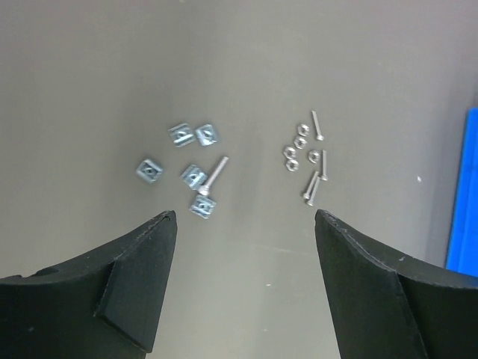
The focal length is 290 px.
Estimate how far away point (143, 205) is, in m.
0.30
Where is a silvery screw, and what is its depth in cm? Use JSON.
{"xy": [319, 137], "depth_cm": 34.2}
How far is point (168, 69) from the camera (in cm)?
30.4
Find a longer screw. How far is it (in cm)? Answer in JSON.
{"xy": [205, 188], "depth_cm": 30.8}
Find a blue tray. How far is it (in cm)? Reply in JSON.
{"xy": [461, 261], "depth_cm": 36.7}
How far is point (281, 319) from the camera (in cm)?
33.5
